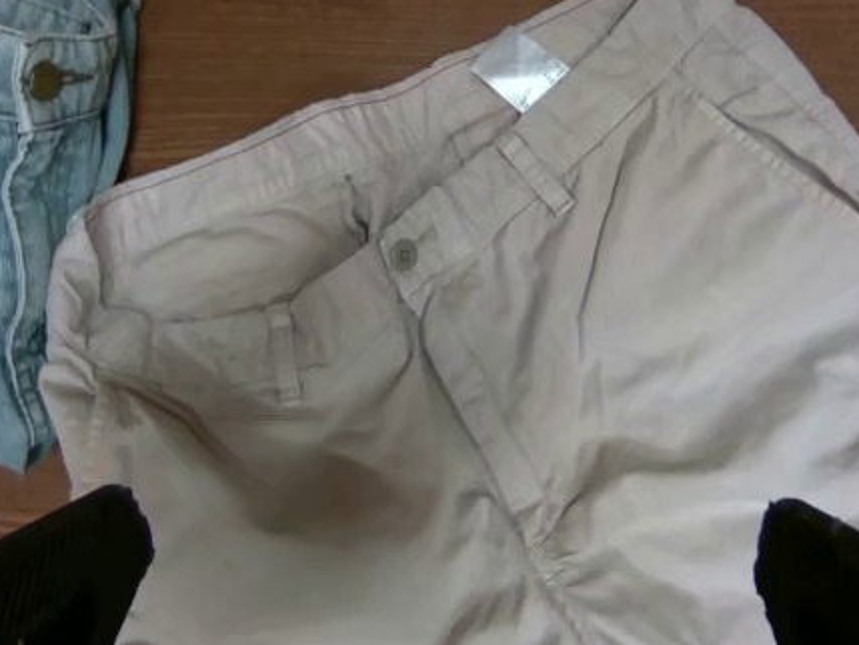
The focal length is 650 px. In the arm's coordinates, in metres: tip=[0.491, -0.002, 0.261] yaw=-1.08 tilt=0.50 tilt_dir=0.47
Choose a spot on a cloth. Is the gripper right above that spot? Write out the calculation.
Cloth: at (471, 339)
Where the gripper would land: (445, 374)
Error right in the image ≈ 0.015 m
Error up in the image ≈ 0.019 m
Image right, in the arm's axes = (cos(yaw), sin(yaw)) = (cos(-1.08), sin(-1.08)) = (0.471, -0.882)
Image up, in the arm's axes = (-sin(yaw), cos(yaw)) = (0.882, 0.471)
Move = error right · image right + error up · image up = 0.015 · (0.471, -0.882) + 0.019 · (0.882, 0.471) = (0.024, -0.004) m
Target = tip + move = (0.491, -0.002) + (0.024, -0.004) = (0.515, -0.006) m
Length of the move = √(0.024² + (-0.004)²) = 0.024 m
Lined up (within 0.02 m)? 0.024 ≥ 0.02, so no
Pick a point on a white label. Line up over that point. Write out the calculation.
White label: at (515, 63)
Where the gripper would land: (445, 374)
Error right in the image ≈ 0.038 m
Error up in the image ≈ 0.175 m
Image right, in the arm's axes = (cos(yaw), sin(yaw)) = (cos(-1.08), sin(-1.08)) = (0.471, -0.882)
Image up, in the arm's axes = (-sin(yaw), cos(yaw)) = (0.882, 0.471)
Move = error right · image right + error up · image up = 0.038 · (0.471, -0.882) + 0.175 · (0.882, 0.471) = (0.172, 0.049) m
Target = tip + move = (0.491, -0.002) + (0.172, 0.049) = (0.663, 0.047) m
Length of the move = √(0.172² + 0.049²) = 0.179 m
Lined up before moving (within 0.02 m)? 0.179 ≥ 0.02, so no
